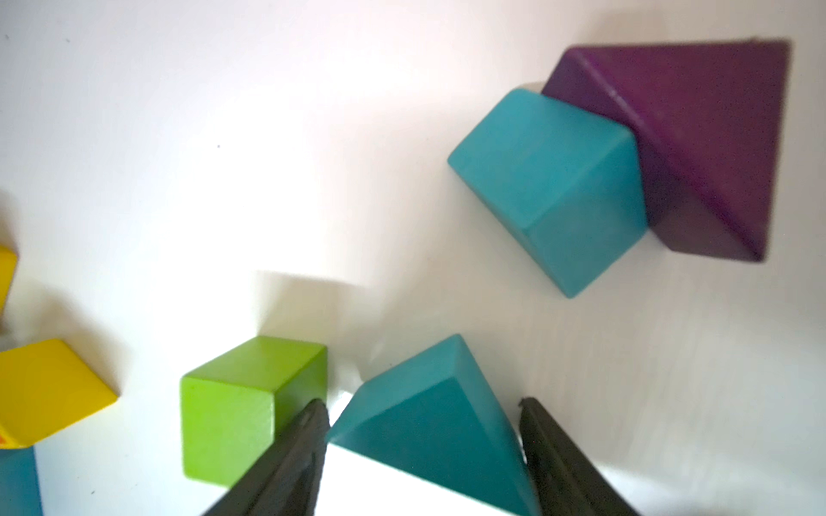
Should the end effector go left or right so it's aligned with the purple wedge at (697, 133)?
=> Right.
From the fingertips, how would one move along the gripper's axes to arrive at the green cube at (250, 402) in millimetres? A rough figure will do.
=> 47 millimeters to the left / 18 millimeters up / 9 millimeters back.
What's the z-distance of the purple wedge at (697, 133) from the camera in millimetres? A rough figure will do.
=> Around 58 millimeters.
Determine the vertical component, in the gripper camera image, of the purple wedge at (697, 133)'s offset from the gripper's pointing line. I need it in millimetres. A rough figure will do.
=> 82 millimeters up.
